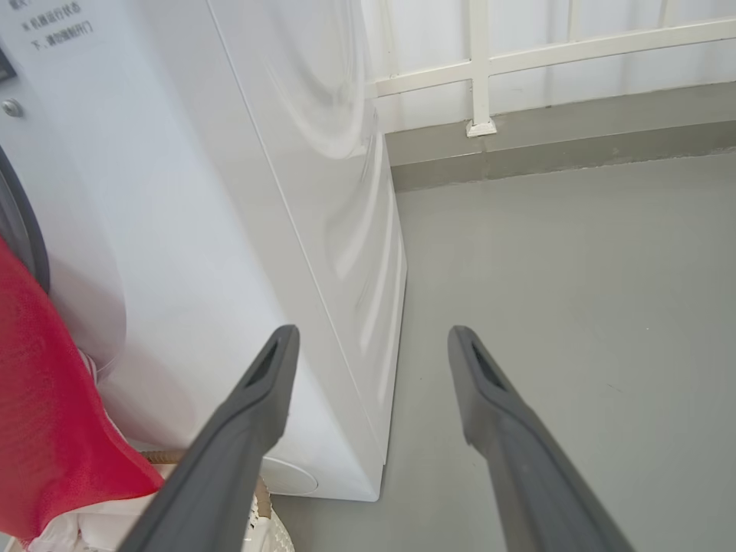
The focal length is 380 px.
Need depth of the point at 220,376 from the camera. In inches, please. 10.8 inches or so.
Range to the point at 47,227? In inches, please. It's roughly 9.1 inches from the lens.
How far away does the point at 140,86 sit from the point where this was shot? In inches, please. Depth: 5.9 inches.
